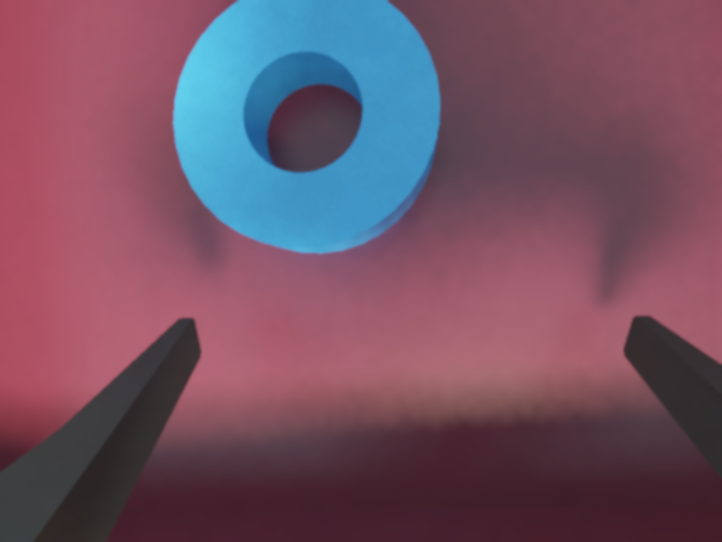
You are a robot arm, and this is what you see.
Which way to the roll of tape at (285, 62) from the tool tip, left or right?
left
what's the forward distance to the tray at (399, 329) from the fingertips along the approach axis
Roughly is fine. Spell it out.
two centimetres
Q: Based on the wrist camera image, which vertical direction must the end effector shift to point directly at the roll of tape?
up
Could you tell me how far to the left or right the spot at (639, 267) is from the fingers? Roughly is fine. Spell it out.
right six centimetres
Is the roll of tape still farther away than 2 centimetres along the line the tool tip is pointing? (Y/N)
Y
If I'm looking through this camera, how far away is the spot at (110, 195)? Roughly is fine. Spell it out.
fourteen centimetres
